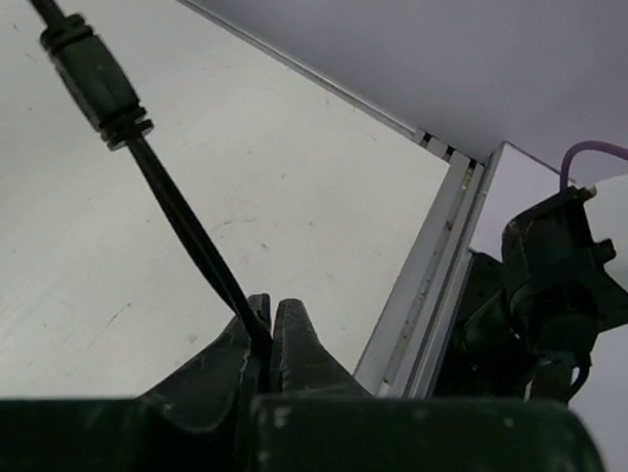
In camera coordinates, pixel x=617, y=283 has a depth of 0.308m.
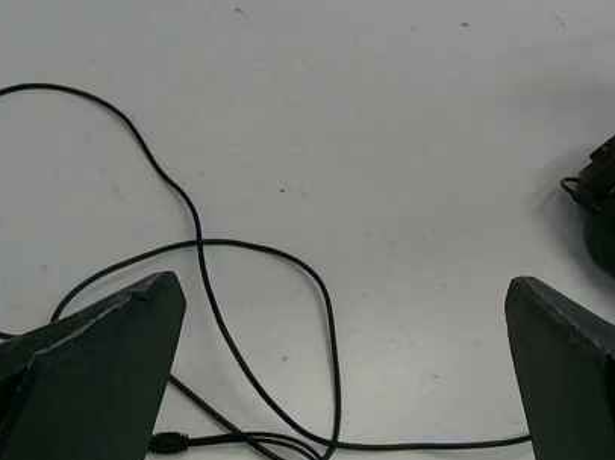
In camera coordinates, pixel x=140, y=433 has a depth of 0.129m.
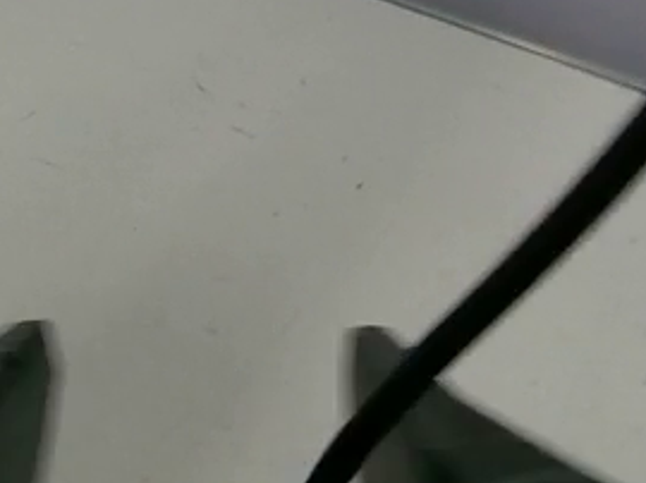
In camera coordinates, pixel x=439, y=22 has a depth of 0.622m.
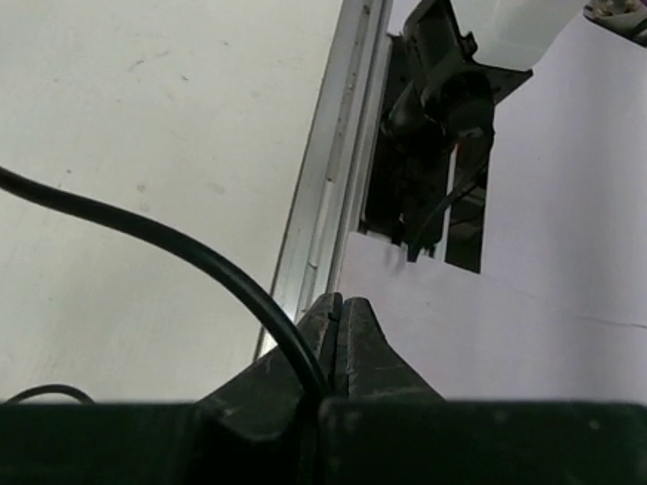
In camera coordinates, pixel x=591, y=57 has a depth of 0.633m.
